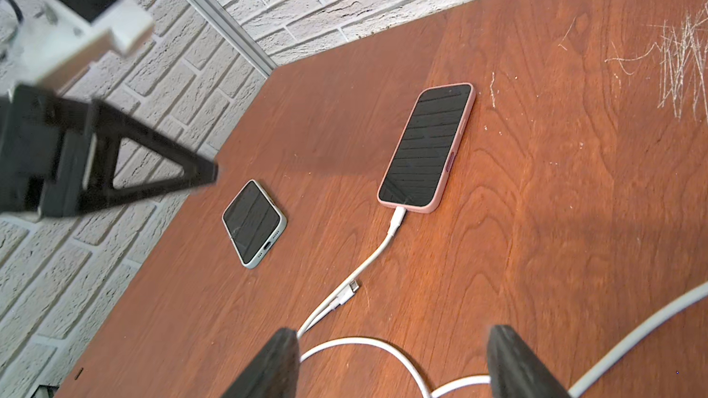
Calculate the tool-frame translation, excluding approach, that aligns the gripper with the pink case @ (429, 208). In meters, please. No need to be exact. Right by 0.03 meters and down by 0.08 meters
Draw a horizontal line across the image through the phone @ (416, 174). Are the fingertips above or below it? Below
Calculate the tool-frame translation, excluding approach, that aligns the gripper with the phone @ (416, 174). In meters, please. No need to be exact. Right by 0.02 meters and down by 0.07 meters
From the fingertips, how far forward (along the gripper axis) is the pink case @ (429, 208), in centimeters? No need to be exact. 19 centimeters
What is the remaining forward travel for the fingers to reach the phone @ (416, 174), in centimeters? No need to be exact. 23 centimeters
